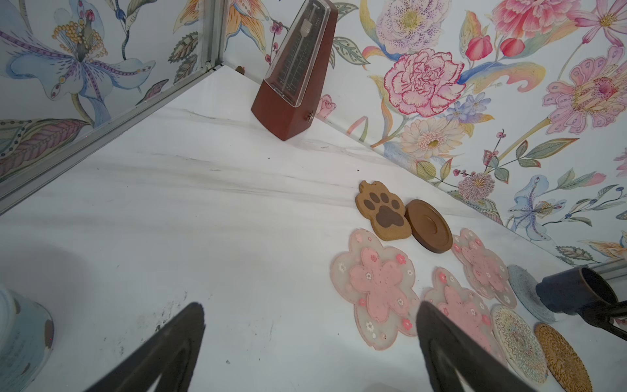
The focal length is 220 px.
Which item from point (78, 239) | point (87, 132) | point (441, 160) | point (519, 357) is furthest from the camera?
point (441, 160)

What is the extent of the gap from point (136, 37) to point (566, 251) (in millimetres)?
1144

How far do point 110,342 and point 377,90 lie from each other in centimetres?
55.5

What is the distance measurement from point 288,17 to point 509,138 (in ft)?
1.792

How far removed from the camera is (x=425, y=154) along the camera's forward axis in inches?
22.20

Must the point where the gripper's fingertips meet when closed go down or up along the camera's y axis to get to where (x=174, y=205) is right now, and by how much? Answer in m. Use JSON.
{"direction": "up", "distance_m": 0.034}

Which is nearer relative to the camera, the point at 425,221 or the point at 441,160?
the point at 425,221

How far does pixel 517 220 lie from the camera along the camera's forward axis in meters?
0.631

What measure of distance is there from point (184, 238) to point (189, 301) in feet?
0.216

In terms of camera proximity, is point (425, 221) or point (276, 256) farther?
point (425, 221)

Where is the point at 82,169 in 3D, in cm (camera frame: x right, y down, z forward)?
(-25.8, -2.3, 24.9)

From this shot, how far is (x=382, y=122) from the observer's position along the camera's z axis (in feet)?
1.761

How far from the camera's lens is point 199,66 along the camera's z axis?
1.668 feet

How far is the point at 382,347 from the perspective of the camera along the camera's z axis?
0.896ft

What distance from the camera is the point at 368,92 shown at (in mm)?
502

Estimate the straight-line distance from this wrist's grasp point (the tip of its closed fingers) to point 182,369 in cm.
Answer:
5.0

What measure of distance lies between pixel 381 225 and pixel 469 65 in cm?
34.6

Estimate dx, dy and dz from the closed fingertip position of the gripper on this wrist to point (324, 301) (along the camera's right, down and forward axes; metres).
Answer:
(0.019, 0.079, 0.183)

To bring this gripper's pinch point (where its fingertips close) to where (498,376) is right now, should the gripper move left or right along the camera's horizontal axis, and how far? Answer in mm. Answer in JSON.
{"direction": "right", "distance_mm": 51}

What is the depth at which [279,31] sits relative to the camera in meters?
0.464

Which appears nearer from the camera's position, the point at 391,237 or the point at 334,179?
the point at 391,237

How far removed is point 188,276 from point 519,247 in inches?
29.02

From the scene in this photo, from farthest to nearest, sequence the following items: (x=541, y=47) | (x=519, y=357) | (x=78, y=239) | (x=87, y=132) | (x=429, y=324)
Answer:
(x=541, y=47), (x=519, y=357), (x=87, y=132), (x=78, y=239), (x=429, y=324)

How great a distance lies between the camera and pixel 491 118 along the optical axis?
48.3 centimetres

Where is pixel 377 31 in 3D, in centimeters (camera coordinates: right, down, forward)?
(13.1, -29.1, 43.0)

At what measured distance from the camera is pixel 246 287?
0.249 meters

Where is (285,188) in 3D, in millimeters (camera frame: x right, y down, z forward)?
(-40, -3, 355)
